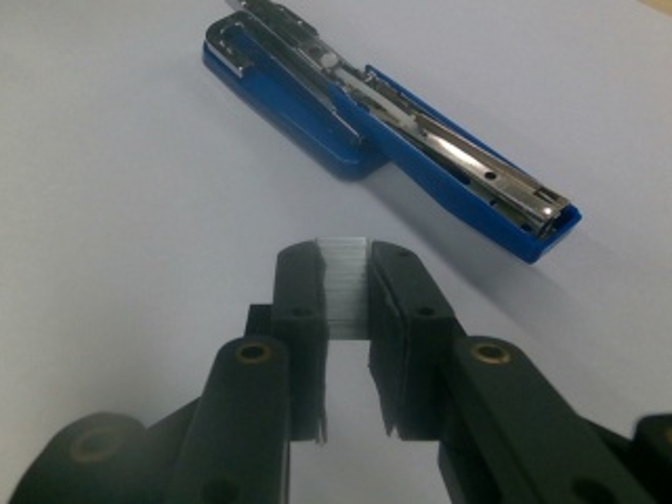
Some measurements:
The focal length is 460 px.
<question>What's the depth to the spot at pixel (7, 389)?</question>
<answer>161 mm.</answer>
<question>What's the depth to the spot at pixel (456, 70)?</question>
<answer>258 mm.</answer>
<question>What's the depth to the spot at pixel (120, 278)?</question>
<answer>186 mm.</answer>
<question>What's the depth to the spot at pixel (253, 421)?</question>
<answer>55 mm.</answer>
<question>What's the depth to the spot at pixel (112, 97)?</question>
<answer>245 mm.</answer>
